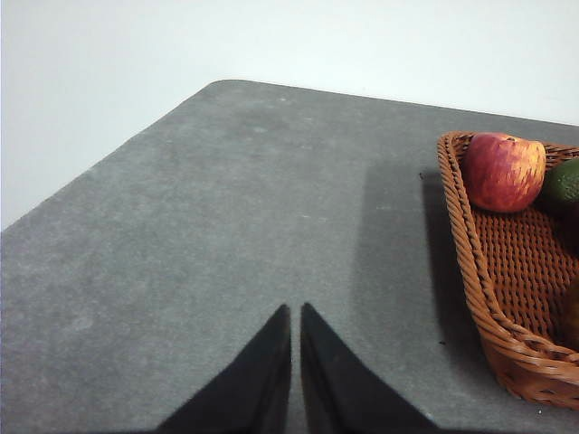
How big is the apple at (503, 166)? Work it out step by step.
Actual size ≈ 6.8 cm
Endpoints: (493, 211), (511, 135)
Size in pixels = √((511 - 493)² + (211 - 135)²) = 78 px
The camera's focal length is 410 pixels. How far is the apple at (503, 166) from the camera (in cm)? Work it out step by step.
Distance = focal length · actual size / size in pixels = 410 · 6.8 / 78 = 35.7 cm
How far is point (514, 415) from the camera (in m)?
0.228
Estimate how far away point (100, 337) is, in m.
0.247
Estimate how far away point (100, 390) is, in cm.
21.9
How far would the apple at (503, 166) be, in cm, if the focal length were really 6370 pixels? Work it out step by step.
Distance = focal length · actual size / size in pixels = 6370 · 6.8 / 78 = 555.3 cm
